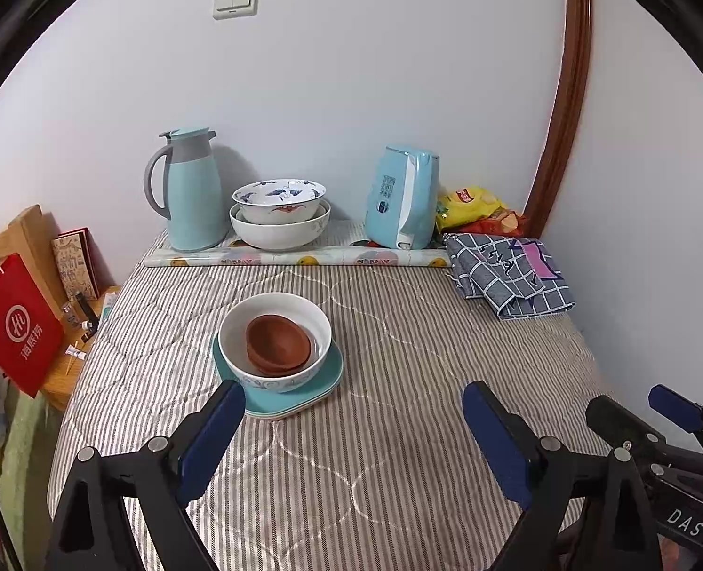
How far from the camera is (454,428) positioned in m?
0.298

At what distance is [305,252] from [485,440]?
0.463 metres

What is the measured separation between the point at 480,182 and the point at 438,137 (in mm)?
173

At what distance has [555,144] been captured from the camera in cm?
56.0

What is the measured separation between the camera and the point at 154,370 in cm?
31.1

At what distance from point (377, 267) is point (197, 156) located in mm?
397

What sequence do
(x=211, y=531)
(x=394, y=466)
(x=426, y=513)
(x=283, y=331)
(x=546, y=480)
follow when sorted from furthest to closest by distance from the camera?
(x=283, y=331), (x=394, y=466), (x=426, y=513), (x=211, y=531), (x=546, y=480)

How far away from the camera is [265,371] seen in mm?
280

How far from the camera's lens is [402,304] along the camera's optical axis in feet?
1.522

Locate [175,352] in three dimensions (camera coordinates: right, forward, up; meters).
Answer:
(-0.244, 0.339, -0.089)

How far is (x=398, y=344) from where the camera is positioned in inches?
15.62

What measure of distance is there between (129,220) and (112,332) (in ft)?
1.280

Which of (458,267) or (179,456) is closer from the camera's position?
(179,456)

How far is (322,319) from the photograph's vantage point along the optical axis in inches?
12.75

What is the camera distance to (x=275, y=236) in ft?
1.553

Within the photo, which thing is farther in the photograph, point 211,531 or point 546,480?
point 211,531

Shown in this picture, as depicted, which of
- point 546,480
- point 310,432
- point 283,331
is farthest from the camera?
point 283,331

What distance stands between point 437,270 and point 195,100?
2.050ft

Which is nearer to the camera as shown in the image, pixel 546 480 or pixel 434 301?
pixel 546 480

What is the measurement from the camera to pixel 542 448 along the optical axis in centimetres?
6.1

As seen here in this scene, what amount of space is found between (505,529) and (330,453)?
22.2 cm

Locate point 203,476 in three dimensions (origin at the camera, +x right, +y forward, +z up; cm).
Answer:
(-4.7, 6.7, -5.9)

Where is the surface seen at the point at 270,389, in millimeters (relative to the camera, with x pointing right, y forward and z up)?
(-82, 269, -104)
